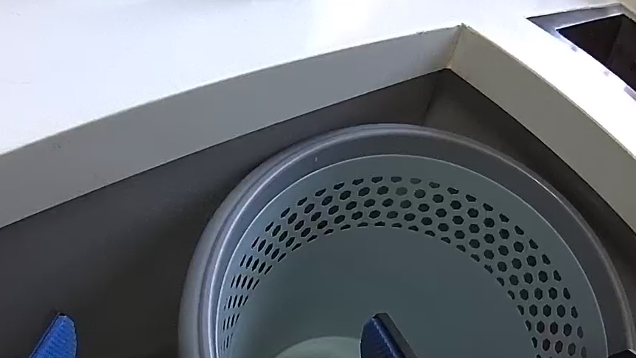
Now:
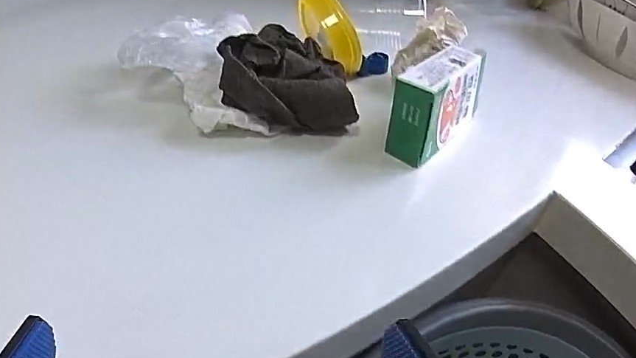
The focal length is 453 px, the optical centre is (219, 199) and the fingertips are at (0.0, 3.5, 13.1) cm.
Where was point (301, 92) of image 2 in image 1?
out of view
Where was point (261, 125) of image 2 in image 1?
out of view
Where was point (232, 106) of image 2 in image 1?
out of view
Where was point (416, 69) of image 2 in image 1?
out of view
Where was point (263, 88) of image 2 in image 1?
out of view
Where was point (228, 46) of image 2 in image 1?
out of view
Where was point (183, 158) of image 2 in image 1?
out of view
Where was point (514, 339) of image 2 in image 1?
[433, 175]
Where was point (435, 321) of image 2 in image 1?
[332, 139]
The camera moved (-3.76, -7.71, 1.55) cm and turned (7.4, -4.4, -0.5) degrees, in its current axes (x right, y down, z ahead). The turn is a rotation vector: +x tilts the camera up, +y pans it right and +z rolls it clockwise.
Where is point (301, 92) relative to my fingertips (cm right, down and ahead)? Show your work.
In image 1: out of view, so can't triangulate
Depth by eye ≈ 25.6 cm
Right of the camera ≈ 4.8 cm
Down from the camera ≈ -6.2 cm
From the fingertips = (right, down, depth) − fingertips = (4.8, -6.2, 25.6) − (0.0, 3.5, 13.1) = (4.8, -9.7, 12.5) cm
Between the fingers? no
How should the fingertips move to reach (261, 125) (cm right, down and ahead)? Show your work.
In image 1: out of view, so can't triangulate
Depth by eye ≈ 27.3 cm
Right of the camera = (x − centre x) × depth / focal length = (261 − 219) × 27.3 / 453 = 2.5 cm
Down from the camera = (y − centre y) × depth / focal length = (125 − 199) × 27.3 / 453 = -4.5 cm
From the fingertips = (right, down, depth) − fingertips = (2.5, -4.5, 27.3) − (0.0, 3.5, 13.1) = (2.5, -8.0, 14.2) cm
Between the fingers? no
